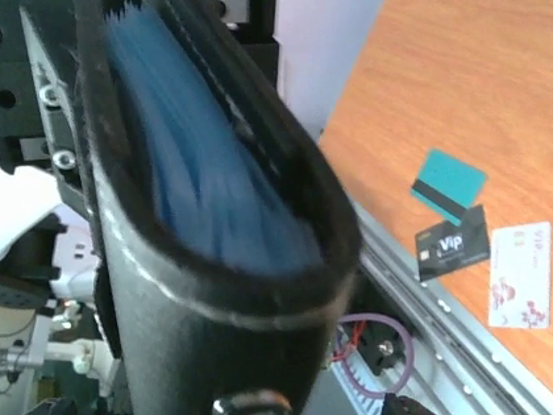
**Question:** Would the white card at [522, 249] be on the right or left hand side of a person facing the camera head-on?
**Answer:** Left.

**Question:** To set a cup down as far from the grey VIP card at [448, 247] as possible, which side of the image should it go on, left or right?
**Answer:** Left.

